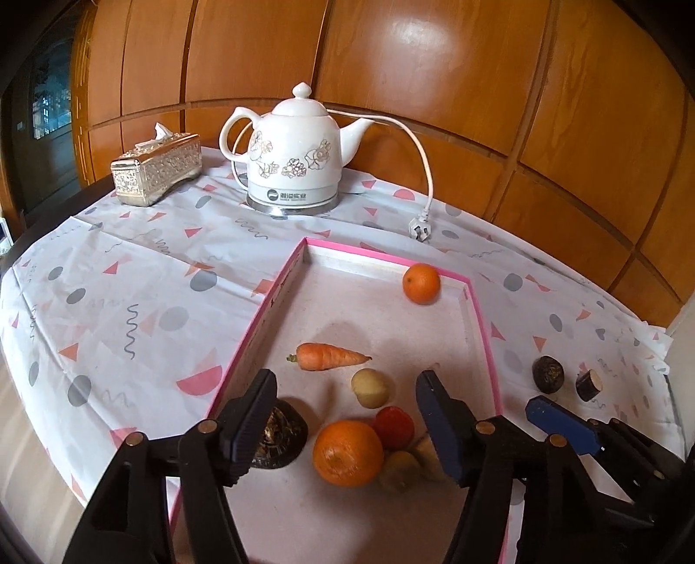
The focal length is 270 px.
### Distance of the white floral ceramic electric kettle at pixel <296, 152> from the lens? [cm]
30.4 cm

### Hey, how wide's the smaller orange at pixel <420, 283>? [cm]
3.9 cm

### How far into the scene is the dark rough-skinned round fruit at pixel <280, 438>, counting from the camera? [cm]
13.1 cm

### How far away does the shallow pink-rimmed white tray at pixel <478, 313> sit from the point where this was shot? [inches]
9.2 in

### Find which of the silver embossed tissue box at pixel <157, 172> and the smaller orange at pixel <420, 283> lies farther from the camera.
the silver embossed tissue box

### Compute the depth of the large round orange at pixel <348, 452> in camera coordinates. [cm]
12.3 cm

